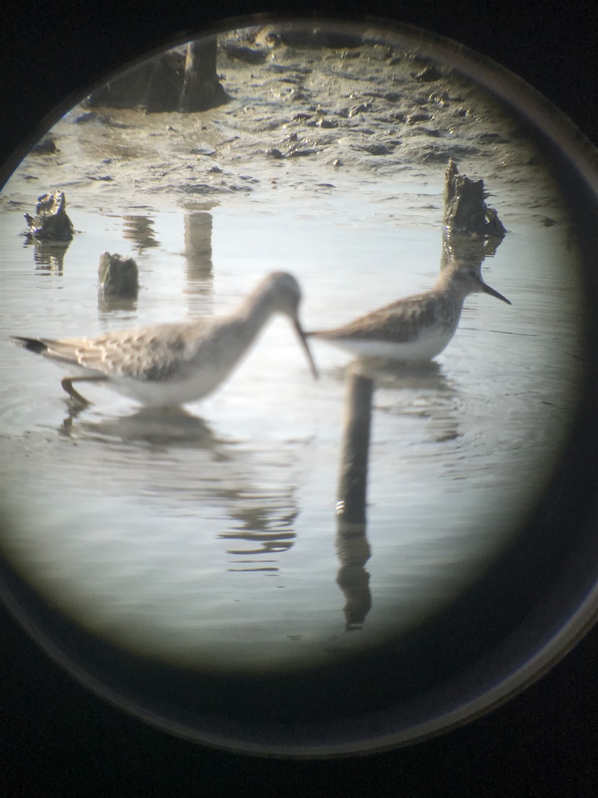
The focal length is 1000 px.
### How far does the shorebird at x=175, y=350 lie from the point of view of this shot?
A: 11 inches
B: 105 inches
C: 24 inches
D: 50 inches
C

